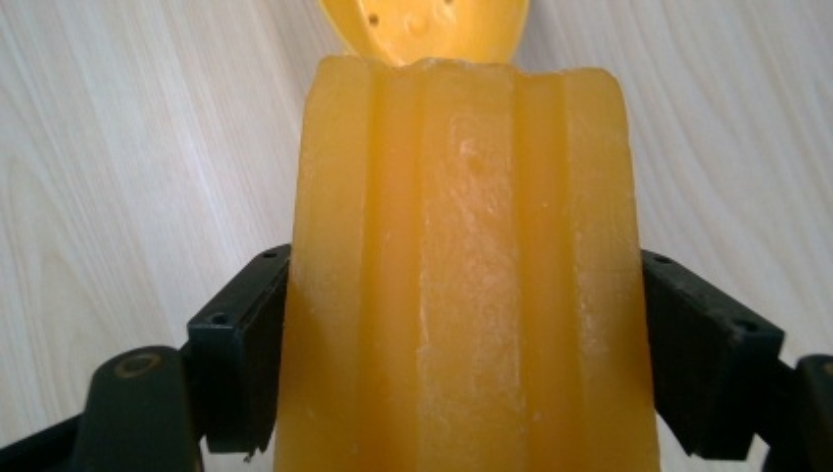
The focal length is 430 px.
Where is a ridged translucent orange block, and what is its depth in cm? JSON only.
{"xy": [466, 366], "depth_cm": 7.2}
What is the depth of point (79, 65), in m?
0.187
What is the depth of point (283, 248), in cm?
9.1
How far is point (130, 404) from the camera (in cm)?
5.4
